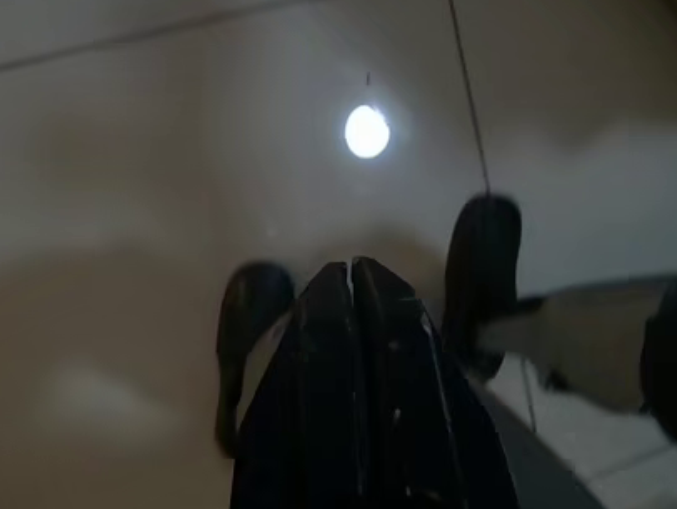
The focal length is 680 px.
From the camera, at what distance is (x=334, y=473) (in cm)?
6.9

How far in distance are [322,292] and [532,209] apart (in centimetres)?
60.4

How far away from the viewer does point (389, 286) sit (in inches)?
3.72

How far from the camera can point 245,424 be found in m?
0.077

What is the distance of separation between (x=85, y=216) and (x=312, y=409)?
539 millimetres

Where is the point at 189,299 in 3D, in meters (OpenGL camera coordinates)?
(-0.132, -0.039, -0.599)

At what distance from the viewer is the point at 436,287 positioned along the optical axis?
2.145 feet

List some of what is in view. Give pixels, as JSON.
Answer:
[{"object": "tiled floor", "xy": [110, 152]}]

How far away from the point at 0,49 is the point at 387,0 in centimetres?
33.1

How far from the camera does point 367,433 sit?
7.3 centimetres

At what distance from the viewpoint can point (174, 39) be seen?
56.2 centimetres

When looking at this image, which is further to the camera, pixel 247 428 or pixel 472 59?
pixel 472 59

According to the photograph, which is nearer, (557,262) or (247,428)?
(247,428)

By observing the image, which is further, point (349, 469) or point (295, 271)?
point (295, 271)

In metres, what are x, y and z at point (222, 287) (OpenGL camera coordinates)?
(-0.103, -0.029, -0.604)

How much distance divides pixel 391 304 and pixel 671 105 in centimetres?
72.0

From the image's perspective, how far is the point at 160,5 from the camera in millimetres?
554

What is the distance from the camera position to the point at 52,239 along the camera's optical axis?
0.563 m
